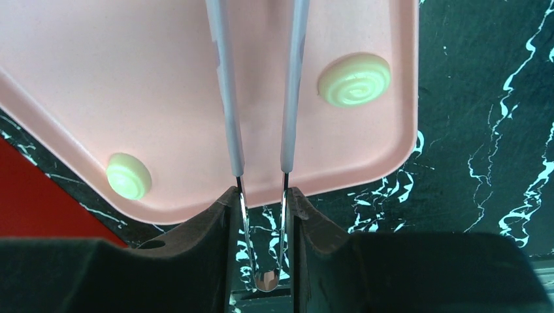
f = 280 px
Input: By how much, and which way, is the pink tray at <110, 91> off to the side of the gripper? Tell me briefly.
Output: About 8.8 centimetres left, I think.
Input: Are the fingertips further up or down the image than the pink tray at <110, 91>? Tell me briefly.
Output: The fingertips are further down in the image.
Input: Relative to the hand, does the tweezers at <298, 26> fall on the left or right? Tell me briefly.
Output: Hmm, right.
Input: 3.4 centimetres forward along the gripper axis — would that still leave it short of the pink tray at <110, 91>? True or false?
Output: true
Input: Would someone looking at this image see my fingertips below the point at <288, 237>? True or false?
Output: False.
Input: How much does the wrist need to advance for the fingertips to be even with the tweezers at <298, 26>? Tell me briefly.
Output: Approx. 5.4 centimetres.
